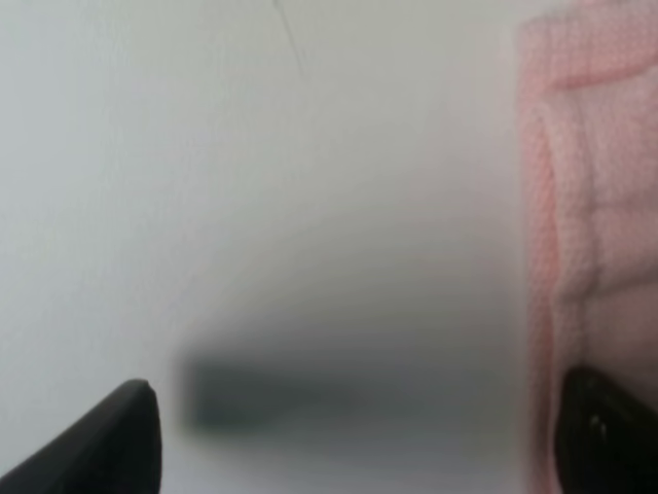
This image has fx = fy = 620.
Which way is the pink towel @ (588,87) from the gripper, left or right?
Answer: Right.
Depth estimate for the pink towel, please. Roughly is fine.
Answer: Approximately 4 inches.
